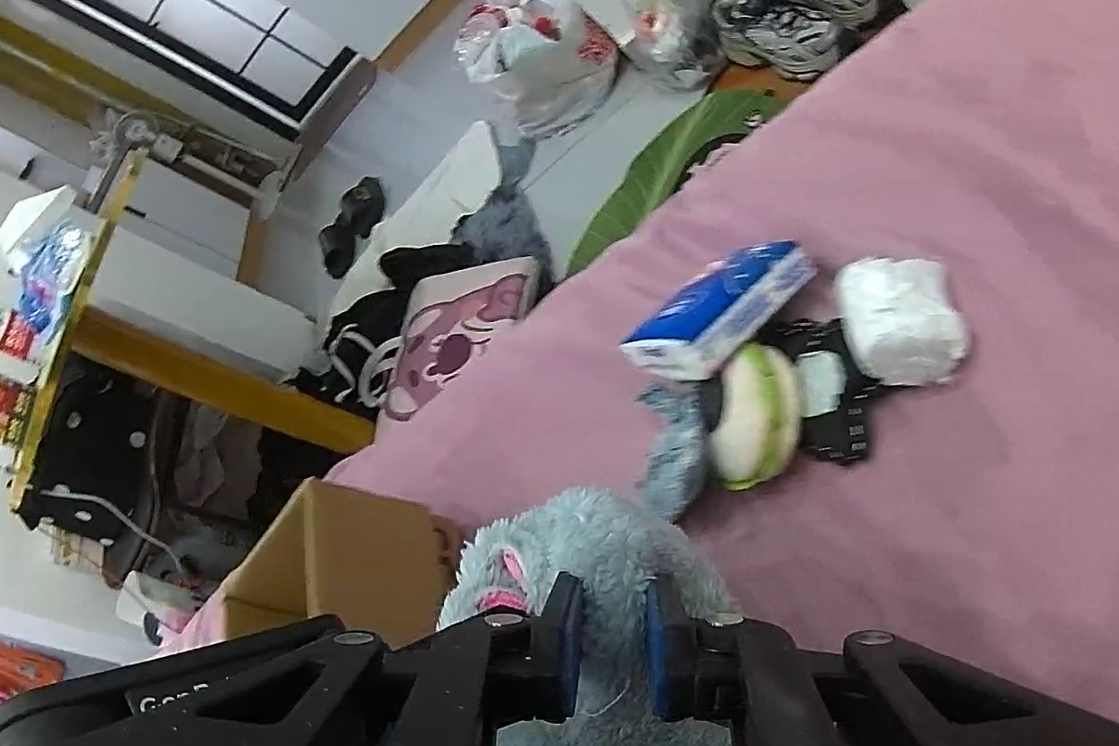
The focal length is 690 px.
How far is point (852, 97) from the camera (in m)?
0.29
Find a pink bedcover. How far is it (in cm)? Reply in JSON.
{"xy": [1104, 125], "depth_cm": 19.6}
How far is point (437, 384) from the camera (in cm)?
106.2
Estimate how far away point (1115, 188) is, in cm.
19.0
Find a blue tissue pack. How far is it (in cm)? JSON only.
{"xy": [713, 314], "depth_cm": 25.3}
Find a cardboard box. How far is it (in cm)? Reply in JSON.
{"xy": [357, 557], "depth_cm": 30.8}
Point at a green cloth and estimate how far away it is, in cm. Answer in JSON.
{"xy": [728, 113], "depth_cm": 98.2}
